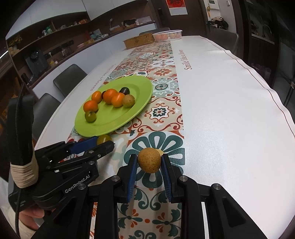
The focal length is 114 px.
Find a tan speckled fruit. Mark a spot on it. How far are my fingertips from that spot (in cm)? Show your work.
Where the fingertips would meet: pixel (150, 157), depth ≈ 12.9 cm
Tan speckled fruit: pixel (149, 160), depth ≈ 11.6 cm
Forward = object depth − fingertip depth = 11.6 − 12.9 = -1.3 cm
Right of the fingertips ≈ -0.1 cm
Down from the fingertips ≈ -0.1 cm
Straight-line distance = √(forward² + right² + down²) = √((-1.3)² + (-0.1)² + (-0.1)²) = 1.3 cm
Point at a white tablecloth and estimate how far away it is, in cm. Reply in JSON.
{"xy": [230, 110], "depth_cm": 17.2}
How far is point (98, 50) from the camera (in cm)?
136.1
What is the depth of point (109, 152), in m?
0.168
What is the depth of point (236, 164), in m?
0.116
